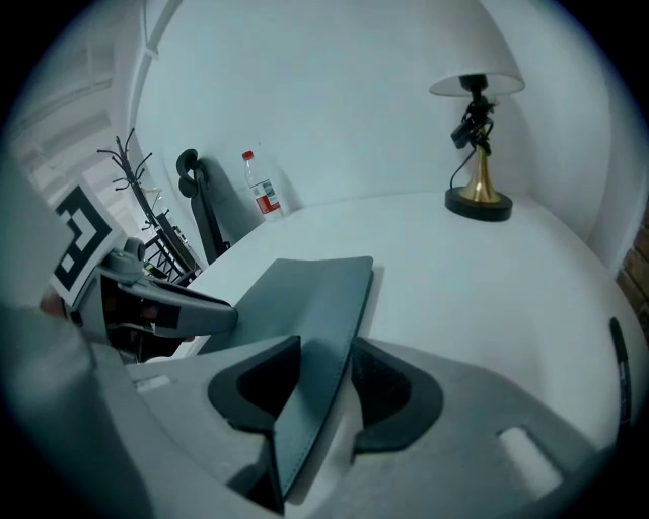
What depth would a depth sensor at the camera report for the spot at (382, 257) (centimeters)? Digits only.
18.6
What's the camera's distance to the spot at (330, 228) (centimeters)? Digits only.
30.3
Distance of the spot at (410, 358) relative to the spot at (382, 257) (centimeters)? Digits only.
13.5
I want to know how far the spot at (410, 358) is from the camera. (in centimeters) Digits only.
6.6
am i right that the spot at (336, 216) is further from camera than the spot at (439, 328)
yes
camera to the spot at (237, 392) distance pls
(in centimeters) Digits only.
4.1
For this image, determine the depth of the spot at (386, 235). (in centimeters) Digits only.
22.4
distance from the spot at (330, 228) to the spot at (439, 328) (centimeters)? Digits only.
25.0
